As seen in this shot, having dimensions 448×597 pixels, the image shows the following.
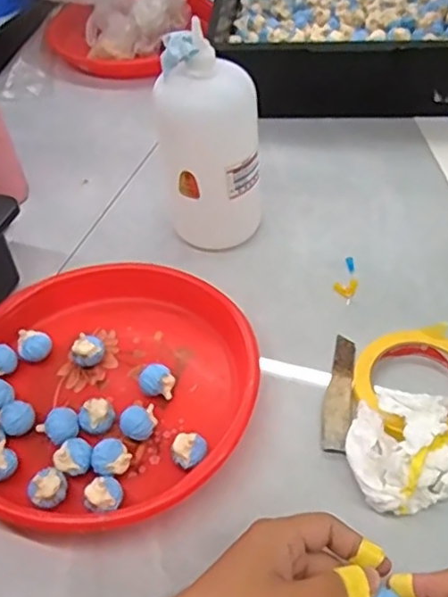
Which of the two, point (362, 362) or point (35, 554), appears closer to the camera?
point (35, 554)

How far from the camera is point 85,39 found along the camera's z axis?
3.177ft

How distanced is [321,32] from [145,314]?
45.4 centimetres

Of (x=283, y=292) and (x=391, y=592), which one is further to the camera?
(x=283, y=292)

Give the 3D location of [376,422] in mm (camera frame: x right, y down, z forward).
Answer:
(115, 93, 469)

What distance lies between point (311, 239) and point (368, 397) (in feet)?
0.696

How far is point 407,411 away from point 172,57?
1.145 ft

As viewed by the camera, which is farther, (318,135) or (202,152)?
(318,135)

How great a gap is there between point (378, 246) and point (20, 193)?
40.5cm

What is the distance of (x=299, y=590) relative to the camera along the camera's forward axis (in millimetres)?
354

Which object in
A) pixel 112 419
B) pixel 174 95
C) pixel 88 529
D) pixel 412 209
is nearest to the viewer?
pixel 88 529

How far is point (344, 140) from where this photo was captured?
784mm

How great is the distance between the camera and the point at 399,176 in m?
0.729

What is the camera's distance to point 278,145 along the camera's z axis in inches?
30.72

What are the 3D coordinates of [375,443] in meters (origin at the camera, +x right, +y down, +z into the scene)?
(0.114, 0.109, 0.468)

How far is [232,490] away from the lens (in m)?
0.476

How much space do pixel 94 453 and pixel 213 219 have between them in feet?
0.831

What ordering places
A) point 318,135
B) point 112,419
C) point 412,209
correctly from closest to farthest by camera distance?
point 112,419 → point 412,209 → point 318,135

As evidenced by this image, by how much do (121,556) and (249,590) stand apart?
0.133 metres

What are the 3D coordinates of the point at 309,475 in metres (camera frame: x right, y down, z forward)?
(0.065, 0.135, 0.479)

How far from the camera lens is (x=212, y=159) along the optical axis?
1.914 feet

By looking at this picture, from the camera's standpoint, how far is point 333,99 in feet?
2.585

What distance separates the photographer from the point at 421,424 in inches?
18.12
